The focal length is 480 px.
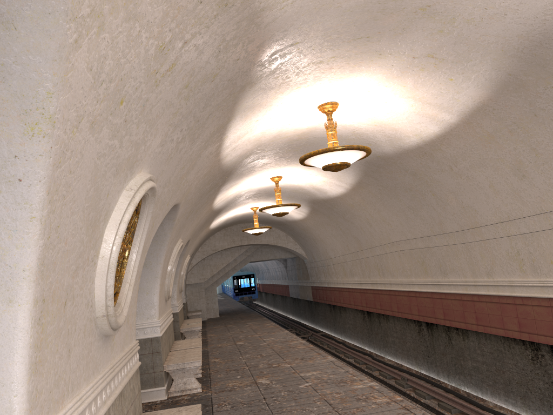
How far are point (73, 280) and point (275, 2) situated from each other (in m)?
2.29

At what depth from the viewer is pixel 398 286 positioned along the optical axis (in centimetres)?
1204

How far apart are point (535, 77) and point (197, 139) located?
3616mm

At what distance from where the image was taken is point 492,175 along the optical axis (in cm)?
705

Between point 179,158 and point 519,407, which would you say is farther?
point 519,407

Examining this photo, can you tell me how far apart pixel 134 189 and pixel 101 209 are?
0.50 m

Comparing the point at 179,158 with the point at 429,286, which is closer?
the point at 179,158

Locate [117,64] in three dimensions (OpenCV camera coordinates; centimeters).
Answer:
(-70, -63, 211)

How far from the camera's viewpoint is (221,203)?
12.1m

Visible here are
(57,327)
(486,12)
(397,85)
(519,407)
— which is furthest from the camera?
(519,407)

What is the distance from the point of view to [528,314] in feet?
24.0

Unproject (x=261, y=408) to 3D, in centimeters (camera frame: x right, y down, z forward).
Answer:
(-20, 269, 641)

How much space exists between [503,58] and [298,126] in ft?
10.6

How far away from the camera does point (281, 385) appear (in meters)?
7.62

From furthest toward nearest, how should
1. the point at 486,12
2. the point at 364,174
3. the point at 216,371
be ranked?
the point at 364,174, the point at 216,371, the point at 486,12

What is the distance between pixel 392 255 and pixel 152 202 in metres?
9.04

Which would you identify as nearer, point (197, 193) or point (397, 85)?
point (397, 85)

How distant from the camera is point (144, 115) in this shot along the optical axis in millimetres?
2885

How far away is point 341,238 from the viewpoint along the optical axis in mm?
15215

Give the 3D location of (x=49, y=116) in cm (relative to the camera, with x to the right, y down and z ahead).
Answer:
(-81, -33, 171)

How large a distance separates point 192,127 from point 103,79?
2.33m

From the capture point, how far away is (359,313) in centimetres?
1563

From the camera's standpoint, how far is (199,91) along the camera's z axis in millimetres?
3710
